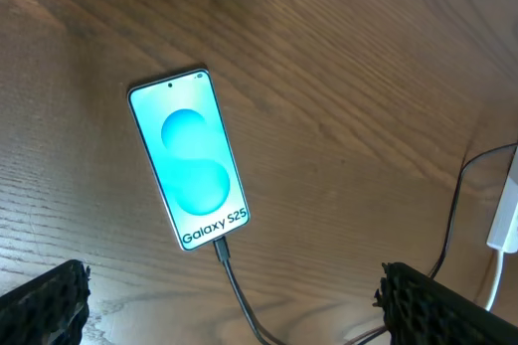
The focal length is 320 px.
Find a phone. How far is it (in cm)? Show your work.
Location: (174, 101)
Opposite edges: (166, 79), (214, 238)
Apparent size = sqrt((214 - 166)**2 + (238 - 79)**2) = 166 px
Actual size ~ 14.3 cm
Depth = focal length * actual size / apparent size = 320 * 14.3 / 166 = 27.6 cm
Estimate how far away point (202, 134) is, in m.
0.272
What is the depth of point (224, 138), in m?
0.281
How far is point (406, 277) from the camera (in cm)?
8.2
